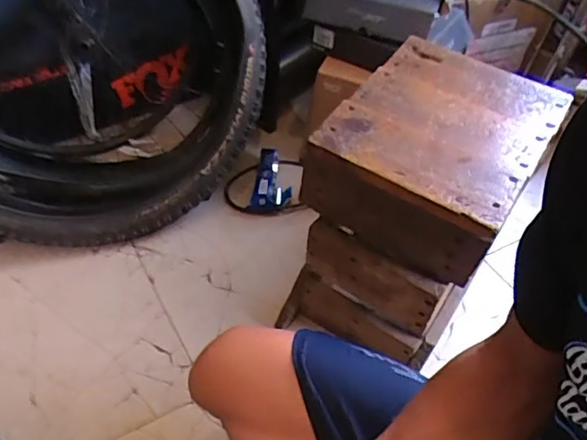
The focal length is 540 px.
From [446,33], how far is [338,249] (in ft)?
1.85

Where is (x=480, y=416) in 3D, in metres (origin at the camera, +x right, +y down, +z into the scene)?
(0.152, 0.160, 0.440)

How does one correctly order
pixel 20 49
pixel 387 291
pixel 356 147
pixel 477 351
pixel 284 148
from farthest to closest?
pixel 284 148, pixel 20 49, pixel 387 291, pixel 356 147, pixel 477 351

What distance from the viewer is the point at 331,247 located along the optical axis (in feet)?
2.62

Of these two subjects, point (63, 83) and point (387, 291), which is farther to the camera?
point (63, 83)

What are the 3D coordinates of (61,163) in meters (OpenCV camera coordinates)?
(-0.486, -0.119, 1.112)

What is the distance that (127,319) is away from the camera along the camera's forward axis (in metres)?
0.93

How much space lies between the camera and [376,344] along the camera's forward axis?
883mm

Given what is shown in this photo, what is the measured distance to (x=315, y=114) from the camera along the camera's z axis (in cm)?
111.1

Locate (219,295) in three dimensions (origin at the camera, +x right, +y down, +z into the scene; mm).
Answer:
(-139, 142, 1002)

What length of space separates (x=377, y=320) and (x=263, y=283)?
0.26m

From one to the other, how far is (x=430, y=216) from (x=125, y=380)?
0.56m

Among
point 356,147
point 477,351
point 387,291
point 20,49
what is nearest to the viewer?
point 477,351

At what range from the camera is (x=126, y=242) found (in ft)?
3.43

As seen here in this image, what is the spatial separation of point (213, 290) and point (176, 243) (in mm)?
132

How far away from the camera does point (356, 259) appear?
77.5 centimetres

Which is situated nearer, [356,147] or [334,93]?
[356,147]

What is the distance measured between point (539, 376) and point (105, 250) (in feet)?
2.72

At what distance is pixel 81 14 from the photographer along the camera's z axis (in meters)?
1.07

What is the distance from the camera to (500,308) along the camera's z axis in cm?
100.3

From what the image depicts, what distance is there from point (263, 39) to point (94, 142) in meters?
0.50

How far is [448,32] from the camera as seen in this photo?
43.48 inches

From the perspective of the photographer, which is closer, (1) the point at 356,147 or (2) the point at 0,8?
(1) the point at 356,147
